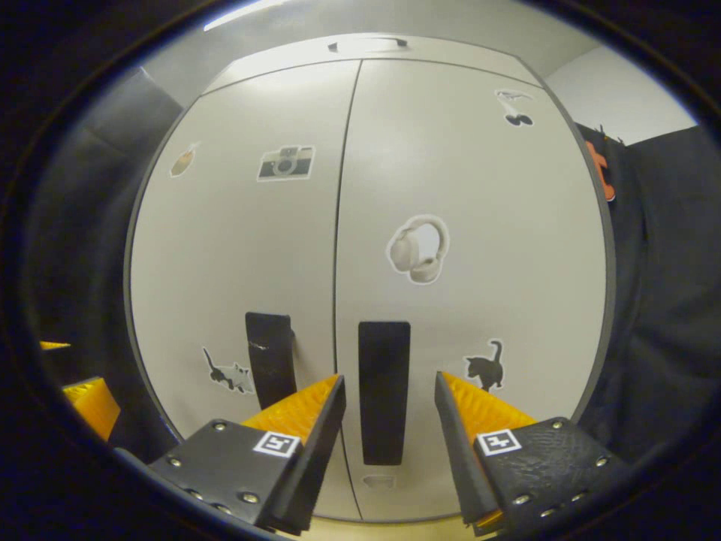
The distance from the camera to the spot at pixel (514,400) comes out to 14 centimetres.
The spot at pixel (519,184) has a depth from the camera of 15 centimetres.
From the lens, the spot at pixel (385,291) is about 16 centimetres away.
In this image, the depth of the spot at pixel (594,266) is roughly 14 centimetres.
In the real scene, the spot at pixel (185,298) and the spot at pixel (321,170) are separated by 17 centimetres, point to point.
The spot at pixel (385,291) and the spot at pixel (319,236) sit about 6 centimetres from each other.
